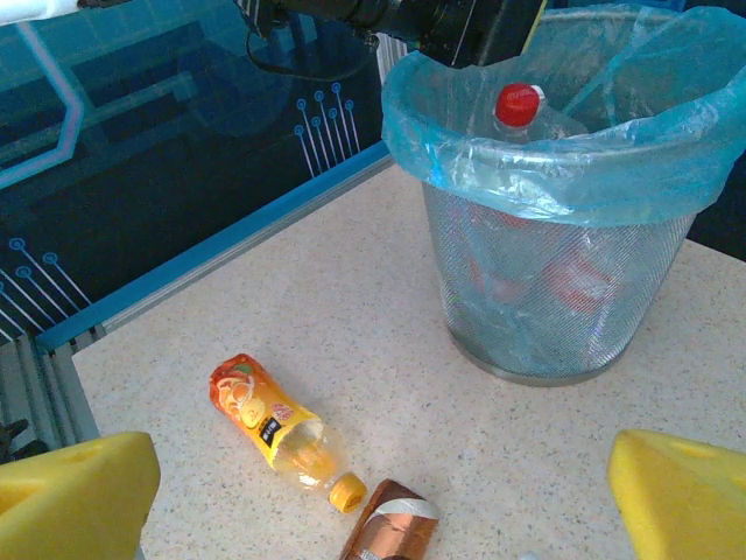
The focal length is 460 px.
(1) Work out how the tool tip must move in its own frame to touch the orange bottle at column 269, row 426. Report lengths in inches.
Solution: 3.9 inches left, 9.2 inches down and 10.0 inches forward
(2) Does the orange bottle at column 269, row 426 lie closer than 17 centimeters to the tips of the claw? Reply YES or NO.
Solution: NO
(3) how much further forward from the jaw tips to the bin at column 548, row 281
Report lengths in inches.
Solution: ~9.8 inches
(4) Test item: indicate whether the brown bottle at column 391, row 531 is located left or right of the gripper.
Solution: right
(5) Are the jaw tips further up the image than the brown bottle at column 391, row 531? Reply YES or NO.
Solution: YES
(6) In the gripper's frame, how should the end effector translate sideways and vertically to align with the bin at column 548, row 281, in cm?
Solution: 13.1 centimeters right and 8.1 centimeters down
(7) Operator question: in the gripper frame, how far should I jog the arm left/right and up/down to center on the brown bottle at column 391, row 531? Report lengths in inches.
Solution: 0.4 inches right and 9.8 inches down
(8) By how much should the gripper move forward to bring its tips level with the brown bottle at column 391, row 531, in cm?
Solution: ~15.9 centimeters
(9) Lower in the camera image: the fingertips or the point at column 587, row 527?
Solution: the point at column 587, row 527
